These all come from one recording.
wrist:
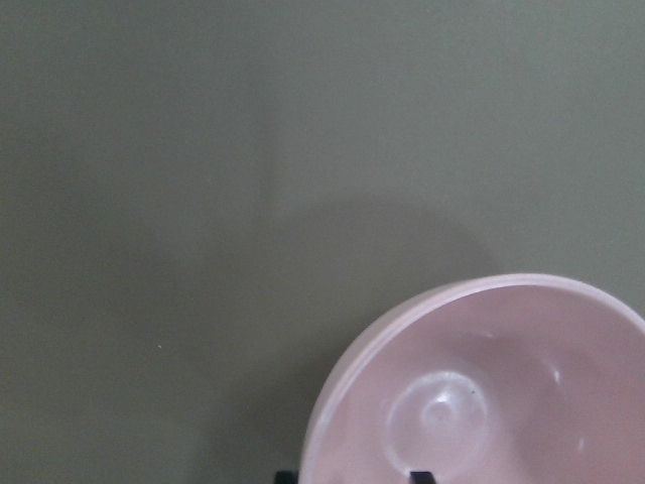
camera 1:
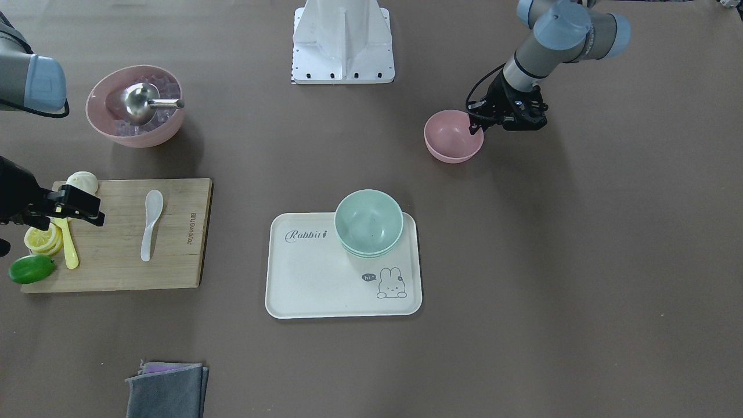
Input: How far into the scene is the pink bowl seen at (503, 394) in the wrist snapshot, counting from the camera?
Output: 7.6 inches
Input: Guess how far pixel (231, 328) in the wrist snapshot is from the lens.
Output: 7.2 inches
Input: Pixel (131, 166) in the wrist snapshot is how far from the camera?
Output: 6.8 inches
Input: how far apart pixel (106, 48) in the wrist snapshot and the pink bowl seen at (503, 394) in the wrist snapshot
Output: 8.0 inches
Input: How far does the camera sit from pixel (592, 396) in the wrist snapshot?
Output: 7.2 inches
